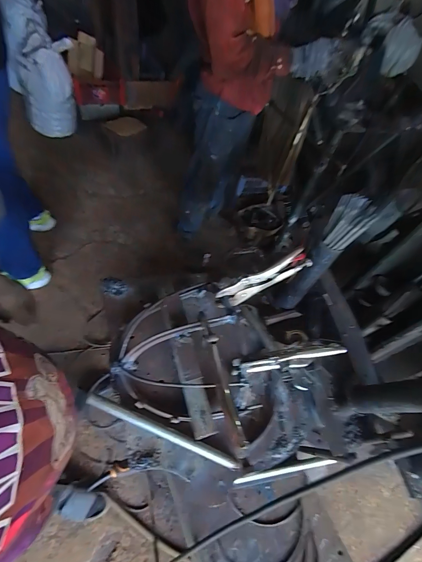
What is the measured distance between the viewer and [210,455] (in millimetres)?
428

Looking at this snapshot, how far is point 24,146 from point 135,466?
217.3 cm

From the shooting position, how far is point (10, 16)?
2.002 meters

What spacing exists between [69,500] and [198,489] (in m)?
0.545

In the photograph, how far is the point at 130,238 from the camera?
1.737 metres

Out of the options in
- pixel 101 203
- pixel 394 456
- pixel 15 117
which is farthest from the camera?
pixel 15 117

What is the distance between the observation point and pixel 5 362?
0.295 meters

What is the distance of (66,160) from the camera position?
80.48 inches

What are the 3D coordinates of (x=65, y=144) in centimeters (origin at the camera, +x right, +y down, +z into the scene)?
(-92.9, -86.5, 208.8)

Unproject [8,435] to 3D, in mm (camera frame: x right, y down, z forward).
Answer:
(-174, 136, 257)

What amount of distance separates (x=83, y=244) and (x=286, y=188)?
1430 mm

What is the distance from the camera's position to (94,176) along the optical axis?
1.981 meters

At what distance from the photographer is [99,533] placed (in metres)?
0.951

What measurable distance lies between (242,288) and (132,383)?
240mm

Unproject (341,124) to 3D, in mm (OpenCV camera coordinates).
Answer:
(507, -592, 1150)

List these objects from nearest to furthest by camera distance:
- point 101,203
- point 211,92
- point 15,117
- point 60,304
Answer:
point 211,92, point 60,304, point 101,203, point 15,117

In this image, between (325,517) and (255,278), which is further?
(325,517)

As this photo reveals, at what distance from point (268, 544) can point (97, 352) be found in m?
0.994

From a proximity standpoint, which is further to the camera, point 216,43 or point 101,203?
point 101,203

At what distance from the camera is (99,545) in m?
0.929

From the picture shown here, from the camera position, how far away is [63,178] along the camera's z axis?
1.892 m

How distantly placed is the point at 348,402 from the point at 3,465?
520mm

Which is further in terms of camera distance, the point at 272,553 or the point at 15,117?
the point at 15,117
